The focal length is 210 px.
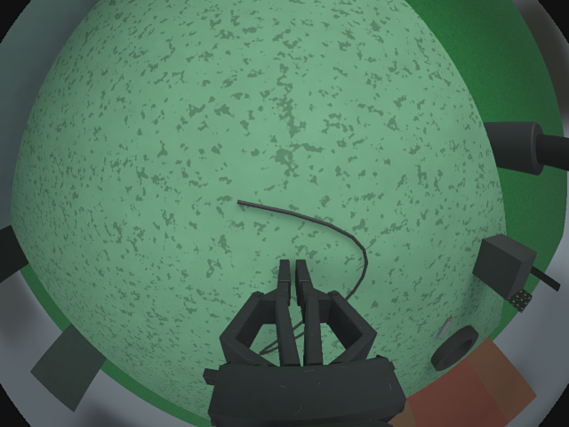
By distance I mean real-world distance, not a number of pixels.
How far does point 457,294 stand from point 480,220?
0.113 m

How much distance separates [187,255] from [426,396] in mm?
846

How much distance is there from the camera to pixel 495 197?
0.170 metres

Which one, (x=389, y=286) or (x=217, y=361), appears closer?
(x=389, y=286)

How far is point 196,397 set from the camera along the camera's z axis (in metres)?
0.269

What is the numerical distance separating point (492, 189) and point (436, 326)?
0.218 metres

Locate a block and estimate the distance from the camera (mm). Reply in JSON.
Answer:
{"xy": [501, 263], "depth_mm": 146}

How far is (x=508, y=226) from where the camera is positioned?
1201mm

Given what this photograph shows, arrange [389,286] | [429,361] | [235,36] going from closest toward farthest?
[235,36] < [389,286] < [429,361]

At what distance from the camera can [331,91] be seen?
0.462ft

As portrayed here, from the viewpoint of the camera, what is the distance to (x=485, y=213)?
0.575ft

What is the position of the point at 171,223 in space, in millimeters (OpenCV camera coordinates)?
(-103, 9, 168)

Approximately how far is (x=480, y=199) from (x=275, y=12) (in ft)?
0.974

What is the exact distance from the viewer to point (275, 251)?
0.581 feet

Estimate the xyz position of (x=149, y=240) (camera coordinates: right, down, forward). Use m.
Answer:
(-0.132, 0.027, 0.172)

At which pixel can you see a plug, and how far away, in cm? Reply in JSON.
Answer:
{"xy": [444, 327], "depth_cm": 21.8}

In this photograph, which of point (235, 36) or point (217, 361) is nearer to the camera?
point (235, 36)

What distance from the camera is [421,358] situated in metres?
0.252

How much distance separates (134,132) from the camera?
0.468 ft
